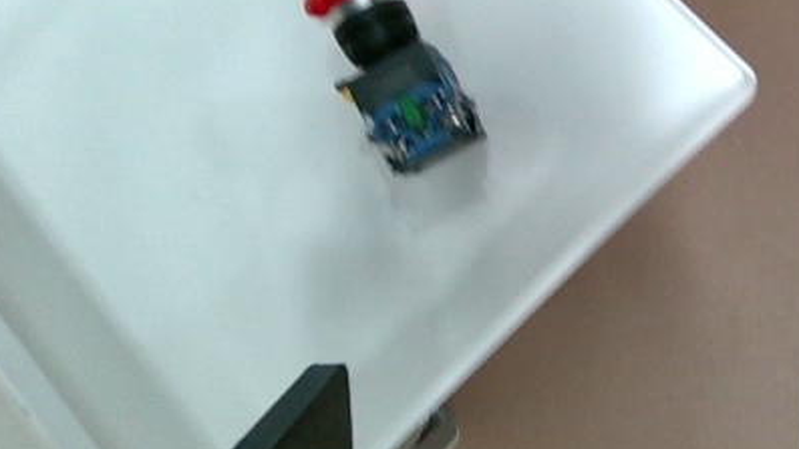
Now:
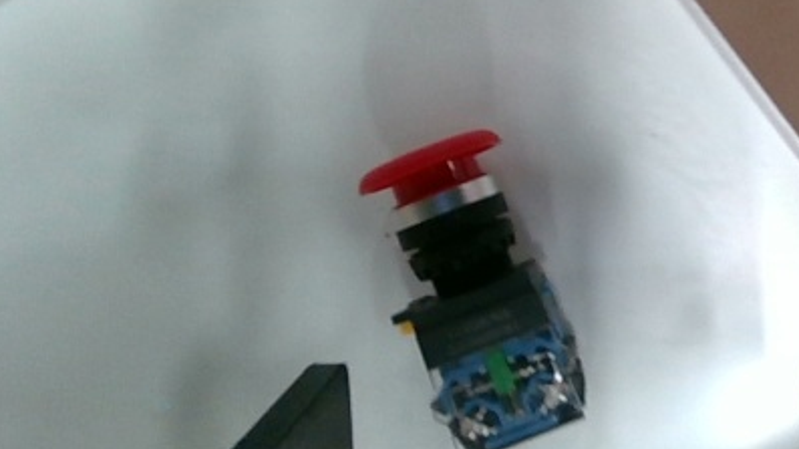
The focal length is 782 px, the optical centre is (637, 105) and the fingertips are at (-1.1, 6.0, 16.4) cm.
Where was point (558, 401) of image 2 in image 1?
[453, 125]
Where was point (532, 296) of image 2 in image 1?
[425, 56]
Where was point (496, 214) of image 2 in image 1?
[398, 9]
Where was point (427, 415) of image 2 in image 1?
[366, 145]
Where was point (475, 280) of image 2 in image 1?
[386, 53]
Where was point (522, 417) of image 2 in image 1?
[430, 139]
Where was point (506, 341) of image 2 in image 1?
[411, 89]
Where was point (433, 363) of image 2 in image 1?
[365, 111]
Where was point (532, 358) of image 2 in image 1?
[431, 98]
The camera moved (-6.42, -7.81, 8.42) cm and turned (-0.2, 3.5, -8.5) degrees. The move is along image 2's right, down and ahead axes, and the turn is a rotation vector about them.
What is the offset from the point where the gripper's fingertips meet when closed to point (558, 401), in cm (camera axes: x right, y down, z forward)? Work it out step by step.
Match in image 1: (453, 125)
Lens distortion: small
Corrected for the turn = (453, 125) rotated by (0.2, -3.5, 8.5) degrees = (401, 91)
Parallax in y = 91 − 401 = -310 px
Pixels from centre = 91 − 105 = -14 px
Depth = (focal length × move down − pixels from centre × move ahead) ÷ parallax = (782 × (-7.81) − (-14) × 8.42) ÷ (-310) = (-6107.42 − (-117.88)) ÷ (-310) = -5989.54 ÷ (-310) = 19.3 cm
Right of the camera = (x − centre x) × depth ÷ focal length = (558 − 637) × 19.3 ÷ 782 = -1.9 cm
Down from the camera = (y − centre y) × depth ÷ focal length = (401 − 105) × 19.3 ÷ 782 = 7.3 cm
Offset = (right, down, depth) − fingertips = (-1.9, 7.3, 19.3) − (-1.1, 6.0, 16.4) = (-0.8, 1.3, 2.9) cm
Between the fingers? no
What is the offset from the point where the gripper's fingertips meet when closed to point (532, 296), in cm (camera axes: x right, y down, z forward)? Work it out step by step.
Match in image 1: (425, 56)
Lens distortion: small
Corrected for the turn = (425, 56) rotated by (0.2, -3.5, 8.5) degrees = (383, 17)
Parallax in y = 17 − 296 = -279 px
Pixels from centre = 17 − 105 = -88 px
Depth = (focal length × move down − pixels from centre × move ahead) ÷ parallax = (782 × (-7.81) − (-88) × 8.42) ÷ (-279) = (-6107.42 − (-740.96)) ÷ (-279) = -5366.46 ÷ (-279) = 19.2 cm
Right of the camera = (x − centre x) × depth ÷ focal length = (532 − 637) × 19.2 ÷ 782 = -2.6 cm
Down from the camera = (y − centre y) × depth ÷ focal length = (296 − 105) × 19.2 ÷ 782 = 4.7 cm
Offset = (right, down, depth) − fingertips = (-2.6, 4.7, 19.2) − (-1.1, 6.0, 16.4) = (-1.5, -1.3, 2.8) cm
Between the fingers? no
